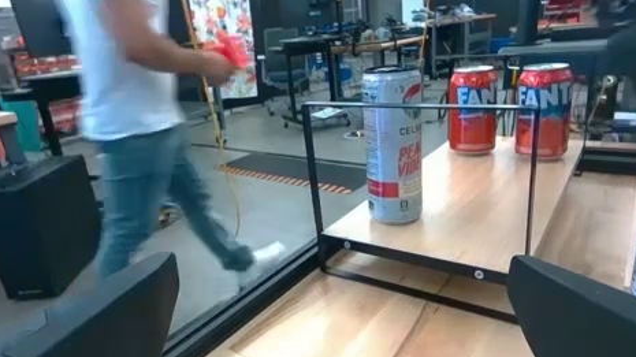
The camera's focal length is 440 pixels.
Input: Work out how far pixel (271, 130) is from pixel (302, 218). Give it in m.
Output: 2.52
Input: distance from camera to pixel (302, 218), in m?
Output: 2.58
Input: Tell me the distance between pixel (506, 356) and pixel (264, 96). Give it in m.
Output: 5.86
